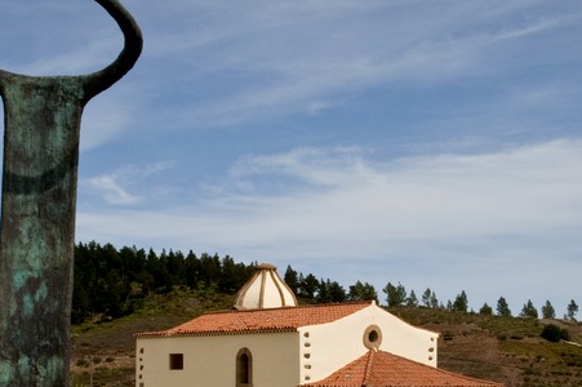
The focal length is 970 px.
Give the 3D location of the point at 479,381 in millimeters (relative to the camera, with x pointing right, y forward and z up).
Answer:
(4927, 25062, -4908)

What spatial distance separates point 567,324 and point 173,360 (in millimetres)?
54381

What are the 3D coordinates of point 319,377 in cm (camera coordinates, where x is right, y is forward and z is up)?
(74, 2495, -479)

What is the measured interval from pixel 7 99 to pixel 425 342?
2110cm

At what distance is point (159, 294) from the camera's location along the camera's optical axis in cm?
6648

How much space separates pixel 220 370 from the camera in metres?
27.2

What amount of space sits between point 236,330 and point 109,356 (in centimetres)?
2527

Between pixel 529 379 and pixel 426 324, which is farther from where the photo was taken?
pixel 426 324

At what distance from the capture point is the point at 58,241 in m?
8.19

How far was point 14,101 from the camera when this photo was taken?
836 centimetres

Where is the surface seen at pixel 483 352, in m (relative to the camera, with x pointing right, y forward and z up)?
(11.28, 56.39, -9.35)

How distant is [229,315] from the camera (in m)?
28.8

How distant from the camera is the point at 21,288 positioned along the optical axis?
318 inches

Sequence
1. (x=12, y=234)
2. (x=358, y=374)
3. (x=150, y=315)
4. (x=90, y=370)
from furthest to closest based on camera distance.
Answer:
(x=150, y=315)
(x=90, y=370)
(x=358, y=374)
(x=12, y=234)

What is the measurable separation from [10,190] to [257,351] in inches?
728

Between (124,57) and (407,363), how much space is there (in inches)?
746

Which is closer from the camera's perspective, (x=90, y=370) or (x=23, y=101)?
(x=23, y=101)

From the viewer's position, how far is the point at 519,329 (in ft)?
223

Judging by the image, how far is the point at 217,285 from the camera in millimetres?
67923

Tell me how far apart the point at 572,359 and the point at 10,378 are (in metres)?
54.4

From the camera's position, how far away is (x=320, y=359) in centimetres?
2509

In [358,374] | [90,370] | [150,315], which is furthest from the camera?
[150,315]
